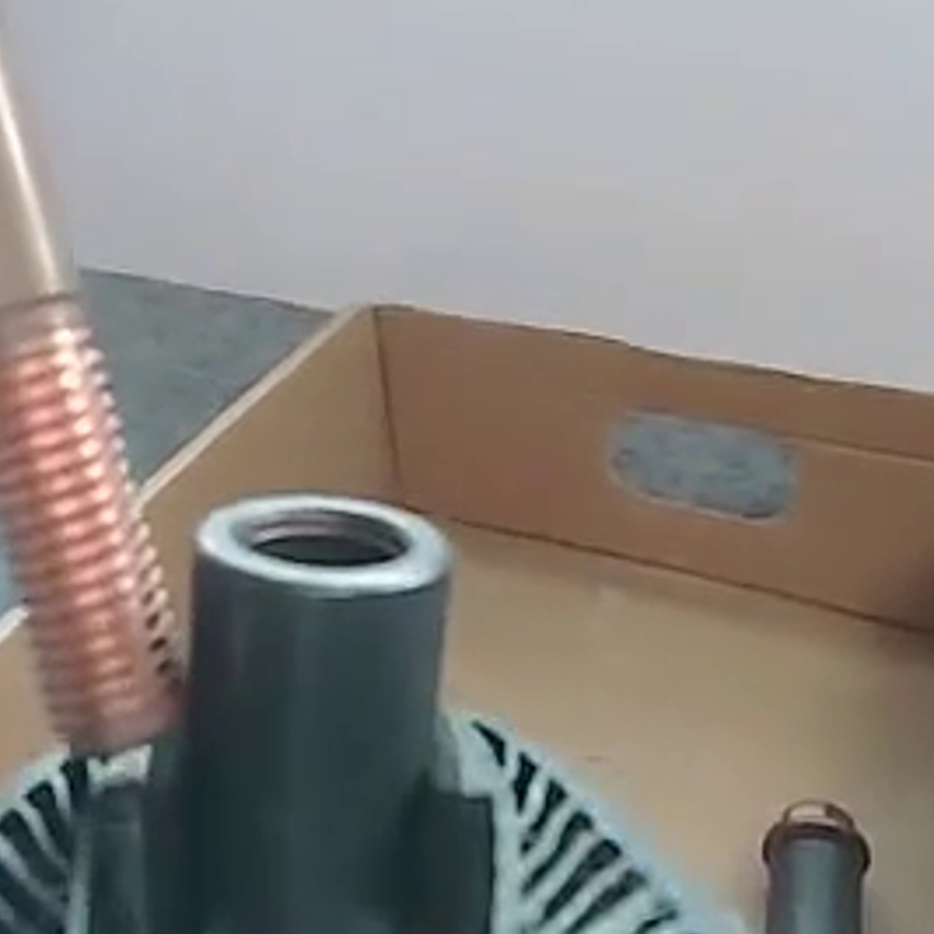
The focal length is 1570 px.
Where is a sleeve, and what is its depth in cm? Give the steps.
Pixel: (306, 743)
Edges: (152, 760), (456, 760)
Span in pixels = 456 − 152 = 304 px
Physical span ≈ 2.3 cm
Depth = focal length × physical span / span in pixels = 1570 × 2.3 / 304 = 11.9 cm
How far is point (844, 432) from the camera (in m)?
0.366
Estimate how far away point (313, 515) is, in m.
0.122
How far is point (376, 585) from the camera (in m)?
0.110
